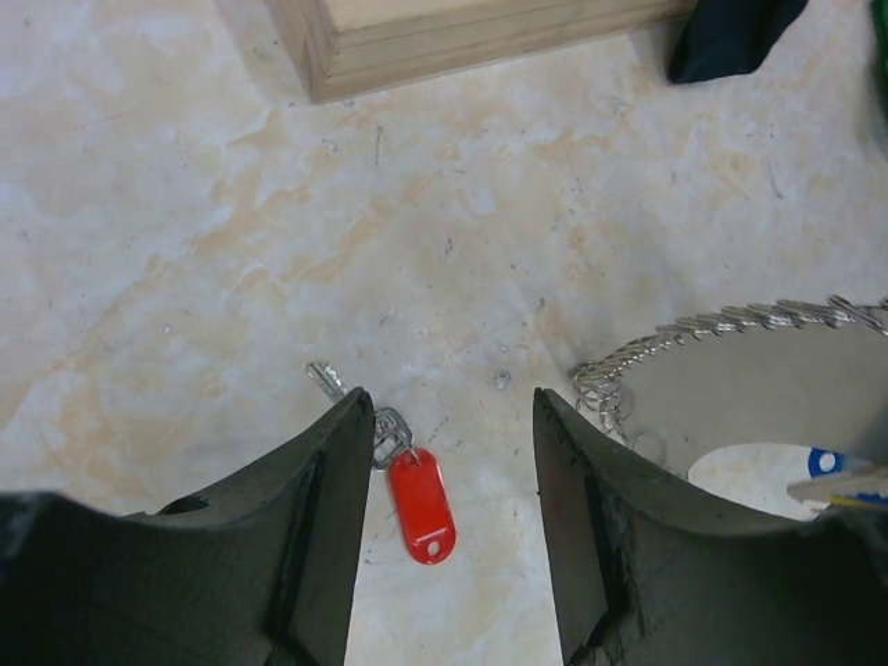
camera range to the red key: 8.9 in
gripper opening for the red key: 0.8 in
real length of the red key: 1.9 in
